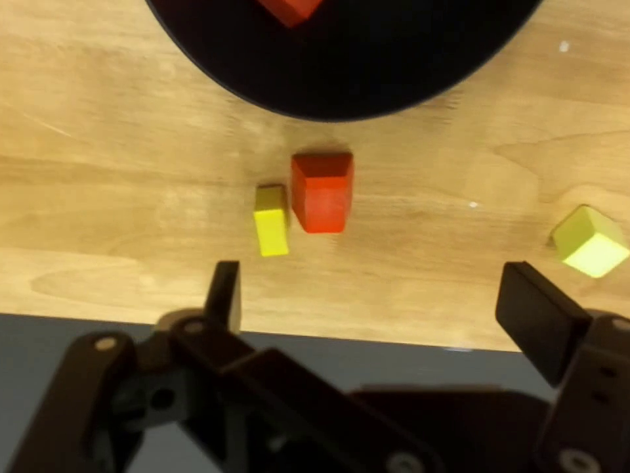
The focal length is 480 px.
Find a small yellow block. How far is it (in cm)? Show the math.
Position in the image: (271, 224)
Edges: (268, 184), (273, 256)
Size in the image = sqrt((273 - 268)^2 + (256 - 184)^2) = 72 px
Actual size: about 4.7 cm
Distance = focal length * actual size / size in the image = 480 * 4.7 / 72 = 31.3 cm
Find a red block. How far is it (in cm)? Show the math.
Position in the image: (322, 193)
Edges: (322, 152), (322, 233)
Size in the image = 233 - 152 = 81 px
Actual size: about 5.0 cm
Distance = focal length * actual size / size in the image = 480 * 5.0 / 81 = 29.6 cm
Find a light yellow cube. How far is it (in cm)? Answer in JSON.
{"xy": [591, 244], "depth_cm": 31.0}
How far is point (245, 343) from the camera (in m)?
0.104
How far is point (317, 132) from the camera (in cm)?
29.5
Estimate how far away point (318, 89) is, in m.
0.233
